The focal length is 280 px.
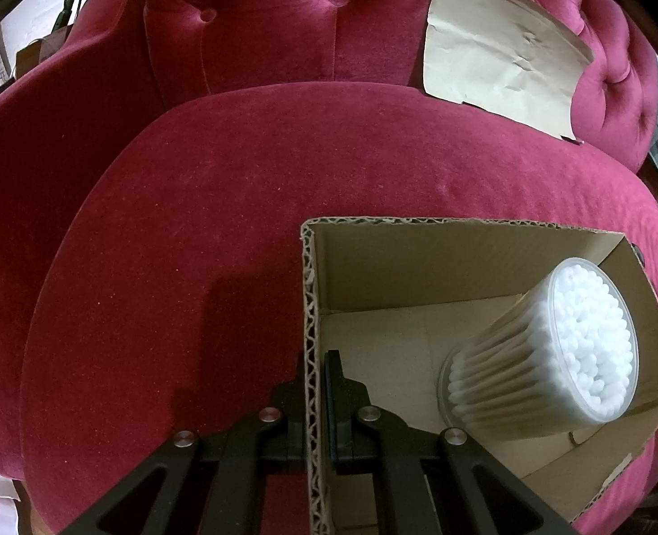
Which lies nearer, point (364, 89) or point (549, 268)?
point (549, 268)

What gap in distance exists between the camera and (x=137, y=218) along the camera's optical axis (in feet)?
0.591

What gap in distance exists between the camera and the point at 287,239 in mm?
166

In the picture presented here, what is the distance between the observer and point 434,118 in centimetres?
25.6

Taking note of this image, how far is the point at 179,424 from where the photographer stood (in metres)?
0.106

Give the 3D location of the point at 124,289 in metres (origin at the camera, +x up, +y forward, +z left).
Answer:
(-0.012, 0.146, 0.136)

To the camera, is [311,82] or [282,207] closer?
[282,207]

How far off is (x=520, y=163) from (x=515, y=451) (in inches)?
10.41

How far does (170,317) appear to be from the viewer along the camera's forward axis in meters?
0.137

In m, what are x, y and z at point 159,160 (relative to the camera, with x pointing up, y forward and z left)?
(0.111, 0.223, 0.168)

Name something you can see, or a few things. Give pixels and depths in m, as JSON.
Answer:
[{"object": "cardboard box", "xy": [314, 338], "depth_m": 0.071}]

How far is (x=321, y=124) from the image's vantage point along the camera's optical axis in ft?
0.792

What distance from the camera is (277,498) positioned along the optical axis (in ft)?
0.297

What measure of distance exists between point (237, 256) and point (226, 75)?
1.086ft

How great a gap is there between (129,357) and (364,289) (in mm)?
137

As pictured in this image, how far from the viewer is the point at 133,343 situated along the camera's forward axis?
0.127 m

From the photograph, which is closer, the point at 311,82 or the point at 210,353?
the point at 210,353

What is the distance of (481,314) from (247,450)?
0.448 feet
